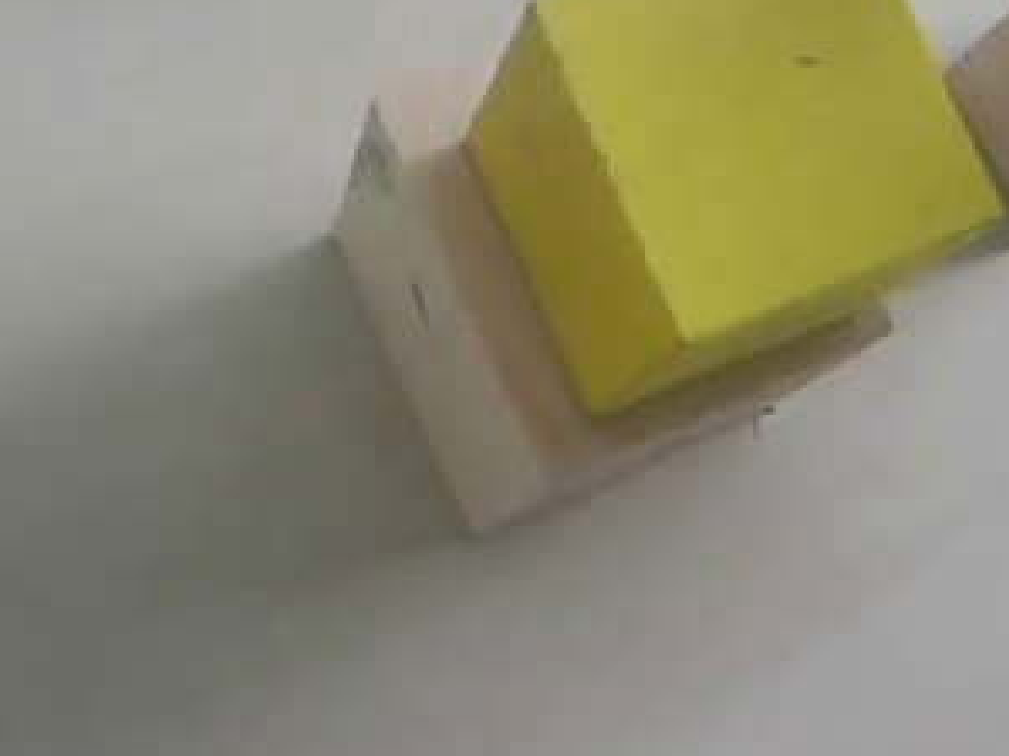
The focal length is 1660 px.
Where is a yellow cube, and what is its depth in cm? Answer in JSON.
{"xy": [720, 140], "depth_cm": 26.0}
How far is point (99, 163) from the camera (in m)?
0.380
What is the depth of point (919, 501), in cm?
40.7
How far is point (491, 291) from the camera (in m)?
0.311
